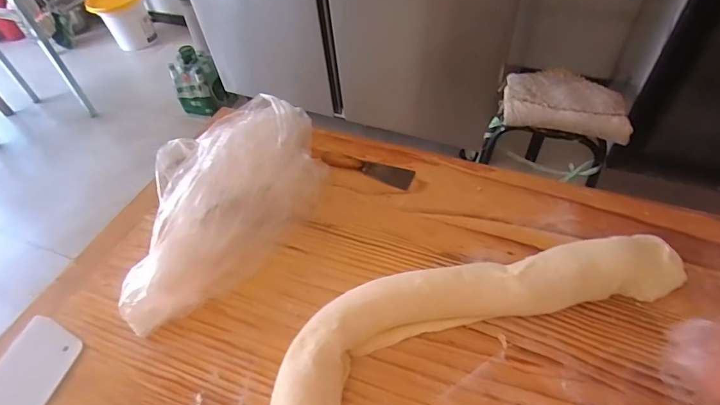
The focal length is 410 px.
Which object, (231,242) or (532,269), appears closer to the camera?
(532,269)

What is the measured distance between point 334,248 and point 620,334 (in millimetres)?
399

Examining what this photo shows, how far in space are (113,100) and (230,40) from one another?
67.9 cm

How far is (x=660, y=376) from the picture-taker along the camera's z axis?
0.471 meters

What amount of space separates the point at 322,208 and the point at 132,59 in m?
2.105

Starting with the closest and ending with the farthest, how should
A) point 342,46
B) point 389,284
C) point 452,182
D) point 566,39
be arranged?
point 389,284, point 452,182, point 566,39, point 342,46

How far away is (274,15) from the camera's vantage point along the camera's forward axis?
6.840ft

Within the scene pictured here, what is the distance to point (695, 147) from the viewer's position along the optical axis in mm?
1084

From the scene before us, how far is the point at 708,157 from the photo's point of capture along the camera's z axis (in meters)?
1.077

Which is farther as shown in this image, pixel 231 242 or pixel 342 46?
pixel 342 46

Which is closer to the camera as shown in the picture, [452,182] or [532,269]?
[532,269]

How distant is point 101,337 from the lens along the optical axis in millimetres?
554

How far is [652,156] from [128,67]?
7.877 ft

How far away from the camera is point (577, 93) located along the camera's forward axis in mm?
1077

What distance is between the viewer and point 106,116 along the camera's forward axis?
6.858 feet

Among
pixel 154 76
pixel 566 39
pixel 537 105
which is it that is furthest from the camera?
pixel 154 76

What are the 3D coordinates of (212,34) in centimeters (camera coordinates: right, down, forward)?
(-78.7, -89.9, 219.8)

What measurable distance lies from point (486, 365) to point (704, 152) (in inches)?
40.01

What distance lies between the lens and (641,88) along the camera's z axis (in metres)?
1.092

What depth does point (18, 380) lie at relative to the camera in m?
0.517

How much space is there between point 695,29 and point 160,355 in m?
1.264

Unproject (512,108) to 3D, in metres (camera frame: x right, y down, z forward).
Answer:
(0.405, -0.250, 1.079)

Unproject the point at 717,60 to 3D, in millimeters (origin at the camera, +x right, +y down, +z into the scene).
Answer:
(852, -340, 962)
